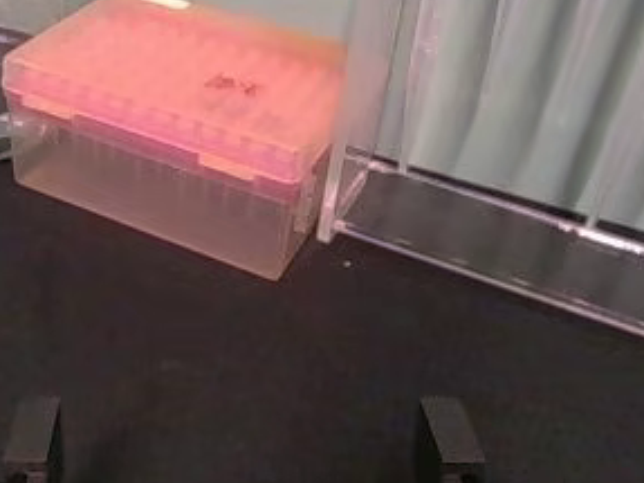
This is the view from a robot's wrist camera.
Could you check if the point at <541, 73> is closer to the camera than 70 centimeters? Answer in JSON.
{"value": true}
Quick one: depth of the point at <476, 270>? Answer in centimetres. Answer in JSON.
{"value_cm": 32.8}
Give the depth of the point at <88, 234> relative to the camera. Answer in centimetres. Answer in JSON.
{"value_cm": 31.2}
